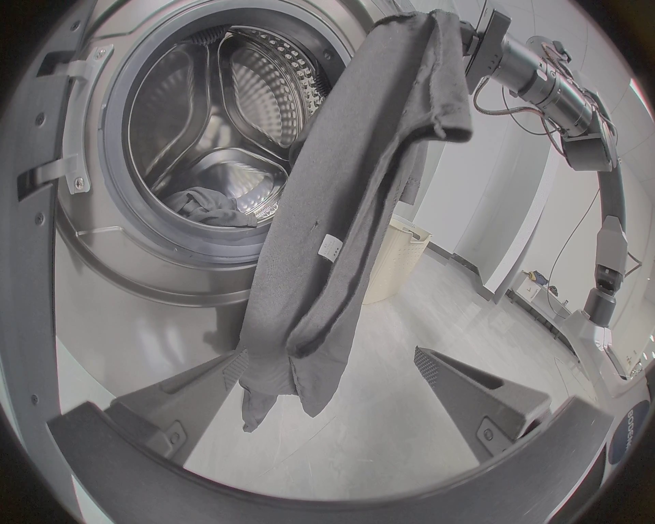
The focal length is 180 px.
Q1. Tell me how far into the scene the surface at (448,224) sits, measured from the camera. Give it in cm. A rough figure will do.
A1. 199

Q2. For the surface at (469,156) and the surface at (366,383), which is farther from the camera?
A2. surface at (469,156)

Q3. How far back is the surface at (466,306) relative to the surface at (223,120), as seen by the camera? Give it in cm. A rough figure will do.
A3. 77

